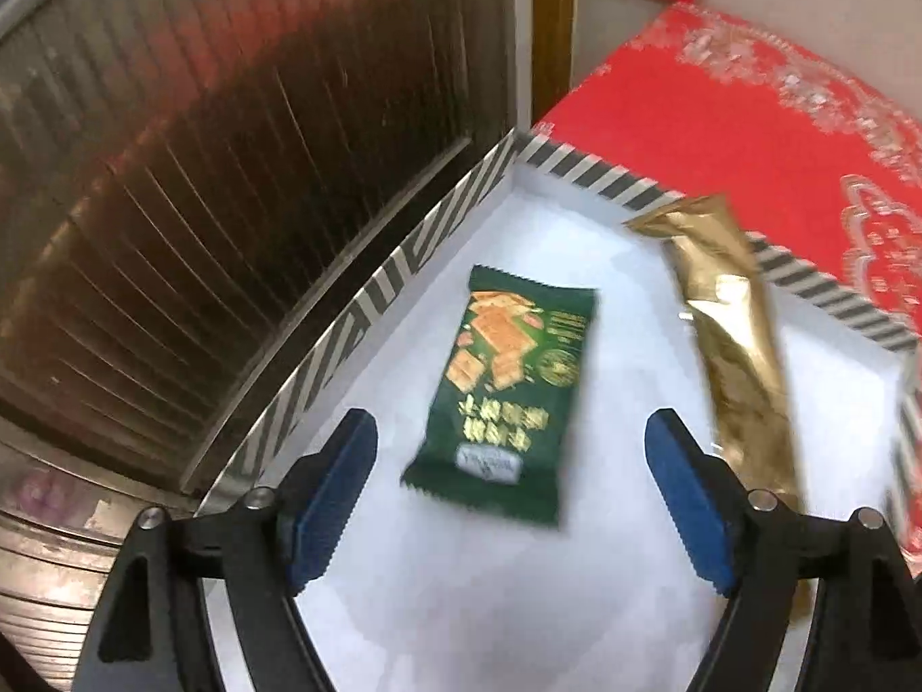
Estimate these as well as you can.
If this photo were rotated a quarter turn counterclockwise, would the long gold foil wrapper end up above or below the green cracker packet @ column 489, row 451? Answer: above
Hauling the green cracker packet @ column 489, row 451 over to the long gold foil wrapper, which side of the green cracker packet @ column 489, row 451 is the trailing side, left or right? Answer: left
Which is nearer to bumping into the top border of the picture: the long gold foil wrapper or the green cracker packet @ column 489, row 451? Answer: the long gold foil wrapper
